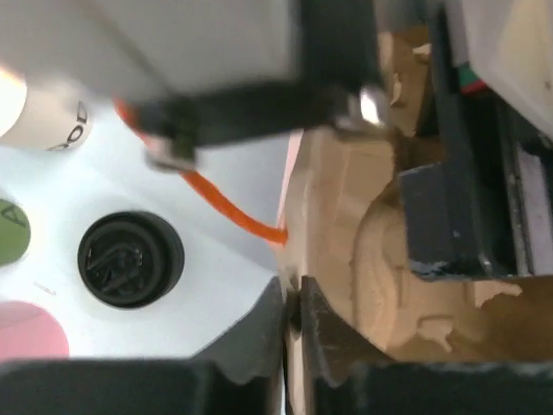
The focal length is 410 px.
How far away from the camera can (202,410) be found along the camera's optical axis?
0.030m

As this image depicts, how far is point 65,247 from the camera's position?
40.6 centimetres

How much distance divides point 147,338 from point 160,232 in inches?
4.47

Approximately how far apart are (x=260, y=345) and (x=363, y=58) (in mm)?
58

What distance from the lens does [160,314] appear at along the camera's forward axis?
0.395m

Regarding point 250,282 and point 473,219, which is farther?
point 250,282

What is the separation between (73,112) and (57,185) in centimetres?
8.1

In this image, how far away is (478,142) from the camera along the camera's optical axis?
0.066 metres

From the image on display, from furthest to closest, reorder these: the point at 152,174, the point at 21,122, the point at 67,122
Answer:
the point at 152,174, the point at 67,122, the point at 21,122

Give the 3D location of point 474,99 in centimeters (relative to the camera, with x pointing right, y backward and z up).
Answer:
(3.4, -6.8, 1.8)

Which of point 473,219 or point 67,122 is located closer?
point 473,219

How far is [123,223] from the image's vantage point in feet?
1.182

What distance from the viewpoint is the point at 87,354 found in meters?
0.404

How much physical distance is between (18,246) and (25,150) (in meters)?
0.095

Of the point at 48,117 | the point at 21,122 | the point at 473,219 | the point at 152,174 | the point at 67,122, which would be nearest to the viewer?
the point at 473,219

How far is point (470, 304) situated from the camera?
200mm

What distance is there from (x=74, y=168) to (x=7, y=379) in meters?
0.414

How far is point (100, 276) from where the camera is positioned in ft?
1.178

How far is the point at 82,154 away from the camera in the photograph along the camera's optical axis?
15.90 inches

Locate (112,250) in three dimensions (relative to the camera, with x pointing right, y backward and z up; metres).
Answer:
(-0.143, -0.359, -0.038)

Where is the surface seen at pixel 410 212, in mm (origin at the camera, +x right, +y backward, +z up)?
(26, -76, -1)
